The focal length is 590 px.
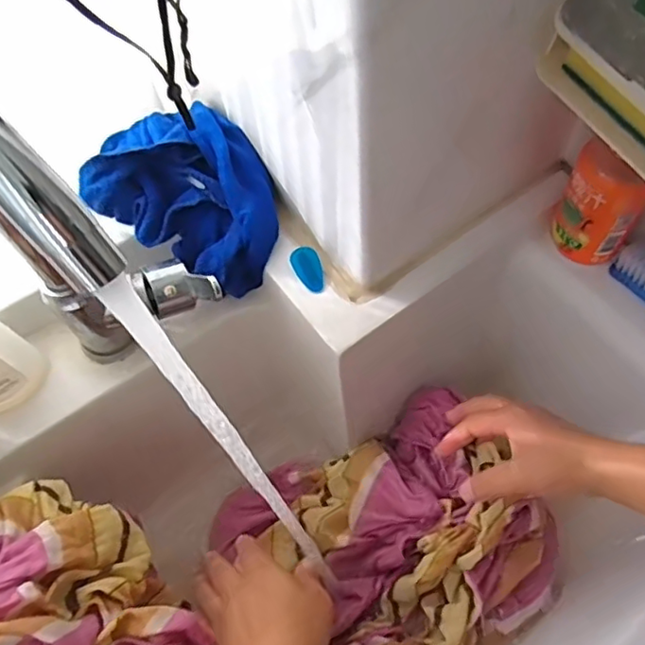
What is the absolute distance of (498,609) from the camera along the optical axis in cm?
49.8

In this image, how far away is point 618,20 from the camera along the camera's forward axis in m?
0.310

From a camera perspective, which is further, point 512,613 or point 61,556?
point 512,613

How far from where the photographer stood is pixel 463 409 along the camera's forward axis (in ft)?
1.609

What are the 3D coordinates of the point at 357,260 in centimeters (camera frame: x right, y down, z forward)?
(3.0, -4.5, 44.8)

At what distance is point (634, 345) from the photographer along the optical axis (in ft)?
1.543

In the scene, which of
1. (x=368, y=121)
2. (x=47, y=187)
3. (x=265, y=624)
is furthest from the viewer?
(x=265, y=624)

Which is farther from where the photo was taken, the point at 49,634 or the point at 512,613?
the point at 512,613

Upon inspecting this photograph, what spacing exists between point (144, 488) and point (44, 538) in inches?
9.35

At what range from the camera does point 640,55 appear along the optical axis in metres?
0.308

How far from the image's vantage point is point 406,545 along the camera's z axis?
499 mm

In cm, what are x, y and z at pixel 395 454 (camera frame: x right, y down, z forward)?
(7.5, 13.1, 56.9)

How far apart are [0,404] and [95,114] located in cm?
23.5

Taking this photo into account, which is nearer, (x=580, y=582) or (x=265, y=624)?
(x=265, y=624)

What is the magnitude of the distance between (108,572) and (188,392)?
7.95 inches

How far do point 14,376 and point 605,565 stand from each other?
0.514 meters

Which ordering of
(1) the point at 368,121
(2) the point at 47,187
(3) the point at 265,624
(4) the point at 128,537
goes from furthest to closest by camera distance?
1. (4) the point at 128,537
2. (3) the point at 265,624
3. (1) the point at 368,121
4. (2) the point at 47,187

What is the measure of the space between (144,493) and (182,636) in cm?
25.6

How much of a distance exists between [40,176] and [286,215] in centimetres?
29.4

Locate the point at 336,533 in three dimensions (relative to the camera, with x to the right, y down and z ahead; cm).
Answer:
(1.6, 19.4, 53.3)

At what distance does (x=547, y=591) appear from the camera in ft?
1.653

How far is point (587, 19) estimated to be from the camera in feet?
1.062

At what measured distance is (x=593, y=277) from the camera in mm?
495
